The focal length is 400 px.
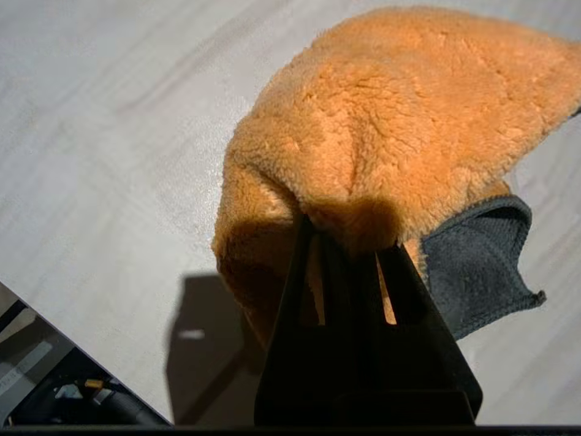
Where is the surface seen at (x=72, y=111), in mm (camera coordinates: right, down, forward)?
(-103, -50, 192)

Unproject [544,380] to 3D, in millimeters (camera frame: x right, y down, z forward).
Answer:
(127, 81, 187)

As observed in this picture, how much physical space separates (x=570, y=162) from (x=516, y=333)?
93 millimetres

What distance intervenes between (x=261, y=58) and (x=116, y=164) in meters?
0.086

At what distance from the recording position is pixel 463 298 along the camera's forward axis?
17.4 centimetres

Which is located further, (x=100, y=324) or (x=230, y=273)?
(x=100, y=324)

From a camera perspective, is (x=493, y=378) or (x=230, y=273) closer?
(x=230, y=273)

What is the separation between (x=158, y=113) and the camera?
19.3 cm

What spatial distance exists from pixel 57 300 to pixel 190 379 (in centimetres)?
7.0

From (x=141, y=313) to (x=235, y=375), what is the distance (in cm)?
5.1

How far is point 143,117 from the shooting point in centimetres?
19.3

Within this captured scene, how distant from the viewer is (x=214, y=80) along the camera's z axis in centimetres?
19.5

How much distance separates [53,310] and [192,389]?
0.072 m

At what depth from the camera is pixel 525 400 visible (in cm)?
18.6

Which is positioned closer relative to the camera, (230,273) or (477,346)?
(230,273)

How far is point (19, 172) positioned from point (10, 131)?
20 millimetres

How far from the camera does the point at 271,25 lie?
198 millimetres

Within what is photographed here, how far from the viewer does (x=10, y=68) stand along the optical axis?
193 mm

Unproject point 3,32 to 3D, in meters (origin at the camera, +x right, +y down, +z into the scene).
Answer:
(-0.135, -0.087, 0.194)

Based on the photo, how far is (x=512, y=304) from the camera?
0.568 ft

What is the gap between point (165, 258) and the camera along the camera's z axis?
0.188 metres
